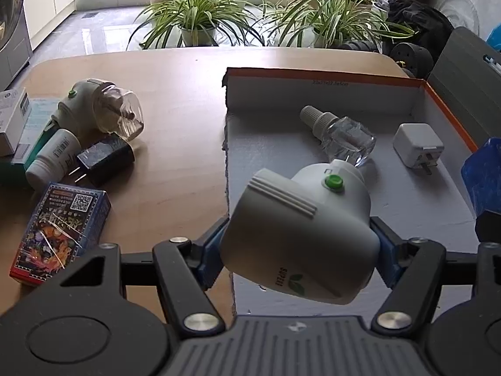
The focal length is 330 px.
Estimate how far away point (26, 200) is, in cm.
21.0
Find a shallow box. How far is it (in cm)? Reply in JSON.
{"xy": [344, 89], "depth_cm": 34.7}
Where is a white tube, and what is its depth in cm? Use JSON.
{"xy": [51, 157], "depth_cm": 21.6}
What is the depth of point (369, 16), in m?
1.24
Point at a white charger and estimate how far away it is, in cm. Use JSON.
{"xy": [418, 145], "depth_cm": 29.7}
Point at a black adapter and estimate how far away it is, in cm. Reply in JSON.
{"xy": [104, 159], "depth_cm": 23.7}
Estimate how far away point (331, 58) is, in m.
0.47
